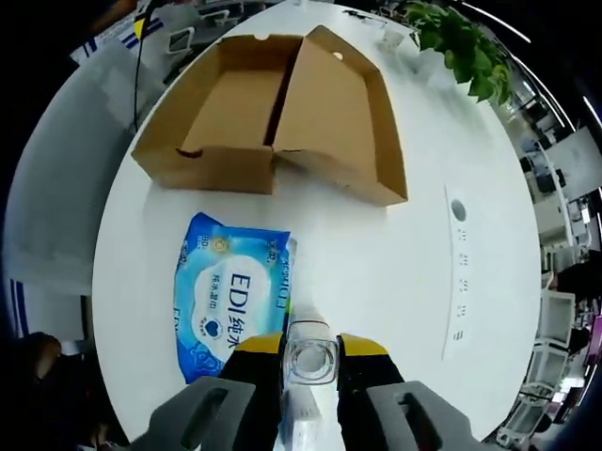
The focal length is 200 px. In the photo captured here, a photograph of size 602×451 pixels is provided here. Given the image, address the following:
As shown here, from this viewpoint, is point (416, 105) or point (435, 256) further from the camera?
point (416, 105)

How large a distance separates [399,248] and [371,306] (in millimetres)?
84

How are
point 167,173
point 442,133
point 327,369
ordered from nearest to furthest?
point 327,369
point 167,173
point 442,133

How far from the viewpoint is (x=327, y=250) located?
0.743 ft

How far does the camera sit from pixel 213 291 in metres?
0.166

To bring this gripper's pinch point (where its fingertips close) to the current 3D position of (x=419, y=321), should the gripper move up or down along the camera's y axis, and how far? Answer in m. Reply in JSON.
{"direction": "down", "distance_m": 0.055}

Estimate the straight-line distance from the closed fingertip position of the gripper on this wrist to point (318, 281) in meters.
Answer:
0.091

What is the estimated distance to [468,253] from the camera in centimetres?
26.4

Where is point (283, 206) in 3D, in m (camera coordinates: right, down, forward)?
(-0.031, -0.040, 0.229)

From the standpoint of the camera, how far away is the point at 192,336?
0.154 meters

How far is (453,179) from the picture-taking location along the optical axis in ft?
0.951

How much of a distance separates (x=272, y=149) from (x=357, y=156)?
0.437ft

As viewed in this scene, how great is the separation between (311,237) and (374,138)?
179mm

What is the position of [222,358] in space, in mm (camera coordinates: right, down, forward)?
(-85, 114, 155)

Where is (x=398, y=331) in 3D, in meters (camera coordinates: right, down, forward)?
(0.113, 0.117, 0.220)

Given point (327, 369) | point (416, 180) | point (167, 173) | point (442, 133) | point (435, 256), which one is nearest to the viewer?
point (327, 369)

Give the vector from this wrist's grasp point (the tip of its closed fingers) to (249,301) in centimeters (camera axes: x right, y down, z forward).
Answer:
(-6.6, -0.1, 4.1)

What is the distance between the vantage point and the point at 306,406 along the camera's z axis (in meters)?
0.150

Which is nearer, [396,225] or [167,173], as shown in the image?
[167,173]

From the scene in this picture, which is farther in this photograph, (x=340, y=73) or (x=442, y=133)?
(x=442, y=133)

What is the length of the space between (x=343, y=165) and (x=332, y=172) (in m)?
0.015

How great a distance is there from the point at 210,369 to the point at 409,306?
24.7cm

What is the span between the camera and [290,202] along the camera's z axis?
231mm

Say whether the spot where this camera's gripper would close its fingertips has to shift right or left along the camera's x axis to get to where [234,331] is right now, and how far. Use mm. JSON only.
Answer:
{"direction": "left", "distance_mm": 81}

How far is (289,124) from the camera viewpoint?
0.505 feet

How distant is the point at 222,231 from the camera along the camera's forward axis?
0.568 feet

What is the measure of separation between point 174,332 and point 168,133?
0.245 metres
